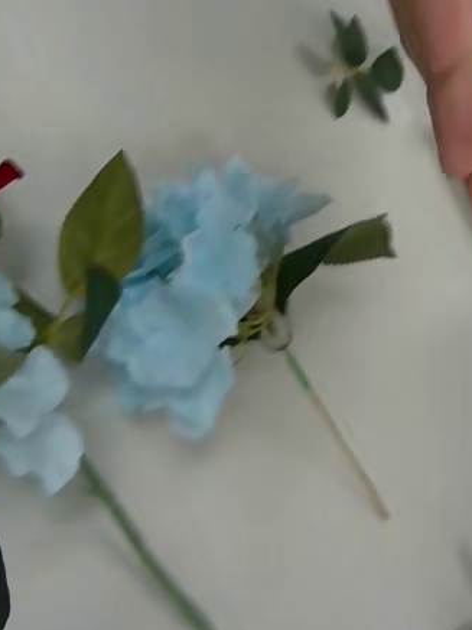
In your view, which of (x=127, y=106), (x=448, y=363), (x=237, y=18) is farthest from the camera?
(x=448, y=363)

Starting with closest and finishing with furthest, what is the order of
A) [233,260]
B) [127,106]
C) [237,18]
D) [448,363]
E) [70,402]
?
1. [233,260]
2. [70,402]
3. [127,106]
4. [237,18]
5. [448,363]

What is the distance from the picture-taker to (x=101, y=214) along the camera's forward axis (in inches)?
11.25

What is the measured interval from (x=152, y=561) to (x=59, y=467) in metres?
0.106

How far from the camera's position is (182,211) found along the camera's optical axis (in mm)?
290

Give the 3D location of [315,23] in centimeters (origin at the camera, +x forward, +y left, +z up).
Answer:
(51.3, -7.5, 27.7)

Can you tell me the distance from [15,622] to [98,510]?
0.189ft

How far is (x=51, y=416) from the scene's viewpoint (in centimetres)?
23.1

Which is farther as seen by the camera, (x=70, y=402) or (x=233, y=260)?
(x=70, y=402)

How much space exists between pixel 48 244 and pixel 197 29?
0.725 feet

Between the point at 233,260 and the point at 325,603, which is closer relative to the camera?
the point at 233,260

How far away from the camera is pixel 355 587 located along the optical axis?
1.278 feet

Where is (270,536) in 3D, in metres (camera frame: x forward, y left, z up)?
(0.359, -0.022, -0.135)

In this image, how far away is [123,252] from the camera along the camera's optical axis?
0.934 feet

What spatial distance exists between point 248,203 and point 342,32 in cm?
31.8

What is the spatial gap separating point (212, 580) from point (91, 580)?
0.072 meters

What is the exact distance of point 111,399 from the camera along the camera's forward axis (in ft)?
1.042

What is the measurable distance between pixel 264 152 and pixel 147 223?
175 millimetres

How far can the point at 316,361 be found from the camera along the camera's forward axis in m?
0.415

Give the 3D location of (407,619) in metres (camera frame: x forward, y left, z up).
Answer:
(0.411, -0.121, -0.214)

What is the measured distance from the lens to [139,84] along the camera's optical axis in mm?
375

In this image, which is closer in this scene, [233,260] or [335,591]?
[233,260]

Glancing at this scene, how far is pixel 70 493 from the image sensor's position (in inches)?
11.57
